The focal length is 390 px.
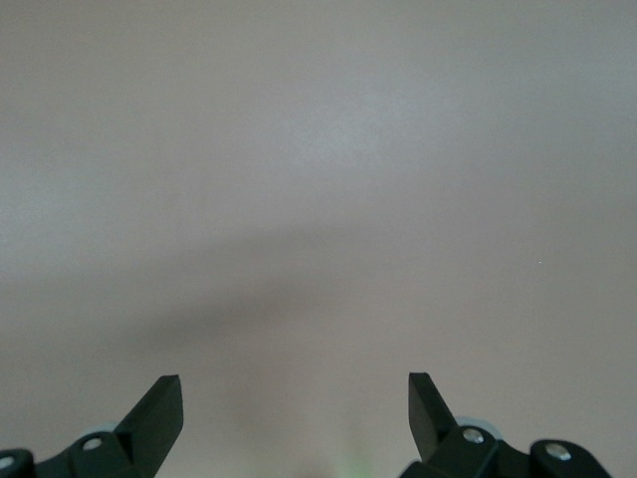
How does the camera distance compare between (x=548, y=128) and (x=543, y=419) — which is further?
(x=543, y=419)

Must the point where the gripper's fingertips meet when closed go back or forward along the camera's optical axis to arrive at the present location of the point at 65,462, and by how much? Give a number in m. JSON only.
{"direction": "back", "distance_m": 0.060}

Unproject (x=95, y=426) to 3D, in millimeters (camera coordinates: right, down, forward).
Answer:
(-396, 326, 669)

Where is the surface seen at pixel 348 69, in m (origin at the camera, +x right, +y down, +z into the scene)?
(0.043, -0.263, 0.588)

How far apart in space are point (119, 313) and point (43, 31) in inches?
17.42

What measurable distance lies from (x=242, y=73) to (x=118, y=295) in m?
0.409

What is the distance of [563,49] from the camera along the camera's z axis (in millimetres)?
593

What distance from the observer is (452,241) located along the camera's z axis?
2.091ft

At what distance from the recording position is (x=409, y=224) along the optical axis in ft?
2.069

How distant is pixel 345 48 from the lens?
0.583m

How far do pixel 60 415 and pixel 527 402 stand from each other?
826 mm

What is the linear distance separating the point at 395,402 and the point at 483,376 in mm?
162

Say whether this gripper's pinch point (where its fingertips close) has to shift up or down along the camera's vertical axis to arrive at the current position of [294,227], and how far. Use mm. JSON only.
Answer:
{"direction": "up", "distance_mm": 81}

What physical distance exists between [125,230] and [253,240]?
20.5 cm

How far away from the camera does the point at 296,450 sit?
68.9cm

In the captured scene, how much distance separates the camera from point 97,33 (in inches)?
22.33

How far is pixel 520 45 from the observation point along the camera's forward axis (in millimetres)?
591

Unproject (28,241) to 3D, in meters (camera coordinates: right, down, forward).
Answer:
(-0.470, 0.001, 0.613)

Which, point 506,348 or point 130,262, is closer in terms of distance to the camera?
point 130,262

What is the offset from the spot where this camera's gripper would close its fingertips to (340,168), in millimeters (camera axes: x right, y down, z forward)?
(42, -174, 449)

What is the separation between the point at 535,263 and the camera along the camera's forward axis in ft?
2.125

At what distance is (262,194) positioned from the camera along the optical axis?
24.20 inches

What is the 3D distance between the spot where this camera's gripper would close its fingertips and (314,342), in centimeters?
50.7

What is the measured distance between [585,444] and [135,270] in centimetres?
86.3

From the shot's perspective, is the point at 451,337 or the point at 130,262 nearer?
the point at 130,262
